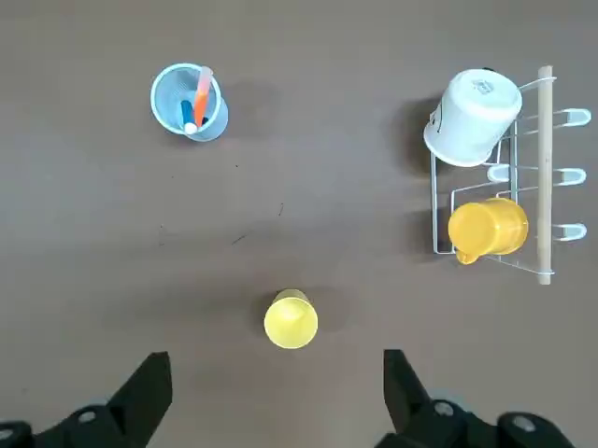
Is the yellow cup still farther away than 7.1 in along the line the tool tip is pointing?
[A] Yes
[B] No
A
